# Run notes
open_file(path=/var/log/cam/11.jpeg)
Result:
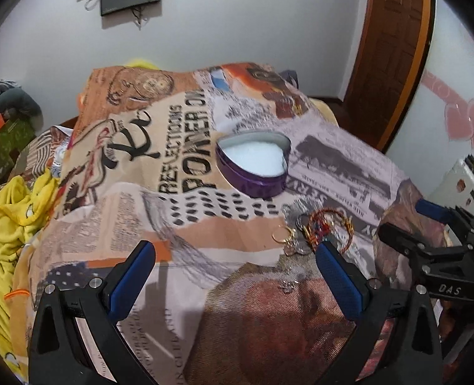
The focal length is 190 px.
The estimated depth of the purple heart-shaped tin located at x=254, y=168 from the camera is 8.8 inches.
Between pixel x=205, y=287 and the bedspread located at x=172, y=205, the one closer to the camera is pixel x=205, y=287.
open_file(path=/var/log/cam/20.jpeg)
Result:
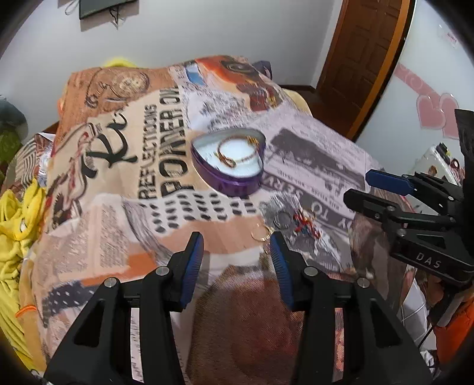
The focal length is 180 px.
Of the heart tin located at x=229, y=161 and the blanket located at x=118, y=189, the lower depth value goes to the blanket.
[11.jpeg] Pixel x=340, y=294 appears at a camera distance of 2.9 inches.
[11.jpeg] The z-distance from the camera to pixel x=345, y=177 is 9.4 inches.
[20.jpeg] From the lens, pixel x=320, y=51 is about 57.6 inches away.
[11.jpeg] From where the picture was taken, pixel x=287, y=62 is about 53.2 inches away.
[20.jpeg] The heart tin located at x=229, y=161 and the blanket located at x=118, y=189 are 5.5 inches apart.
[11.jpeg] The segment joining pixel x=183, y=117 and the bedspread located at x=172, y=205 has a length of 7.4 inches.
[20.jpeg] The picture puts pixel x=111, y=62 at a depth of 30.6 inches.
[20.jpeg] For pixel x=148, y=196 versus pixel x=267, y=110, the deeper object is pixel x=267, y=110.
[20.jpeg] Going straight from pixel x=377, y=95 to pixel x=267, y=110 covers 38.8 inches.
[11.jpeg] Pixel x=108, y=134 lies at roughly 14.2 inches from the camera.
